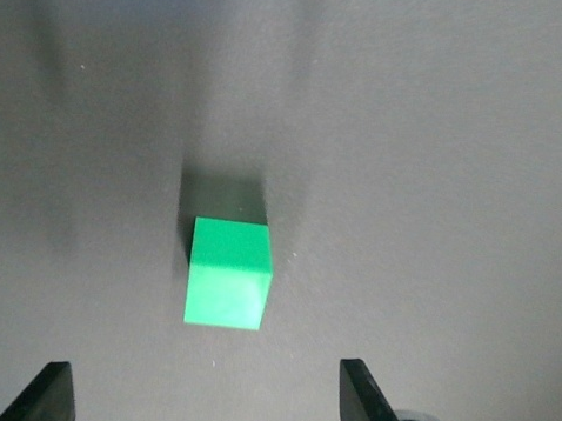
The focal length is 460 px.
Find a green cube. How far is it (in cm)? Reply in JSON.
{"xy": [231, 254], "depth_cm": 19.3}
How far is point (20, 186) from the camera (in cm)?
19.9
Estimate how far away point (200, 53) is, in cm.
16.6
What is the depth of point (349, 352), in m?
0.263
